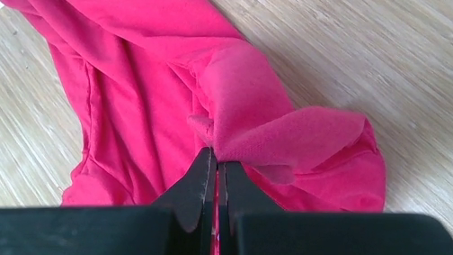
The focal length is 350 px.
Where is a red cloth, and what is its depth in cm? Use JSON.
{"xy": [164, 81], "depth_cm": 31.7}
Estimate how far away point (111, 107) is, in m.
0.34
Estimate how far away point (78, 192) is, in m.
0.34
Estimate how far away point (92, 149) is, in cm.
32.4
